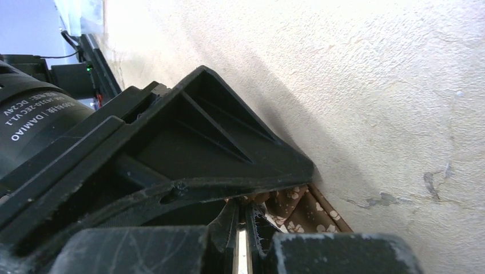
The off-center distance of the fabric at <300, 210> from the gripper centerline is 3.4cm to the right.
